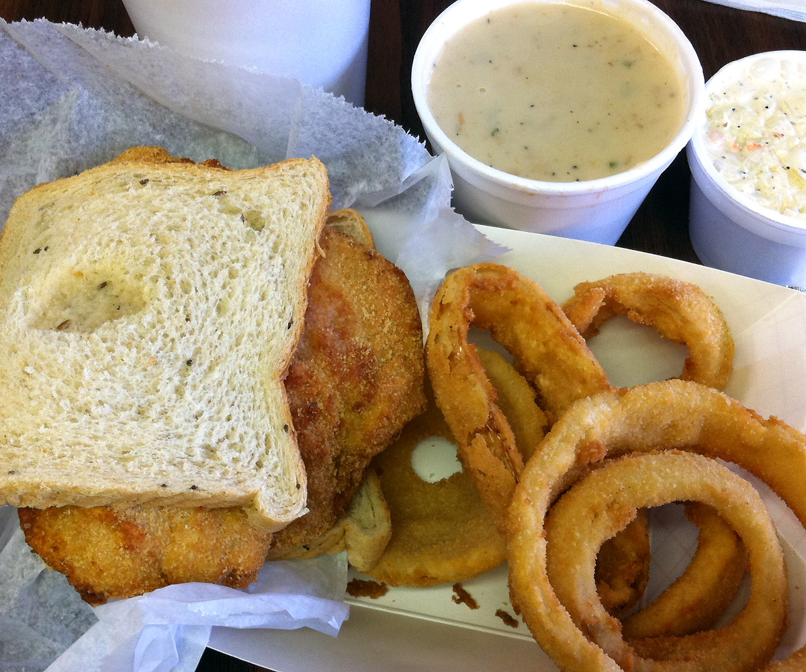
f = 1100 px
- How far off is the breaded fish fillet @ 329,427 from whoever took this picture, in cm? Return JSON.
- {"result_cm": 37.4}
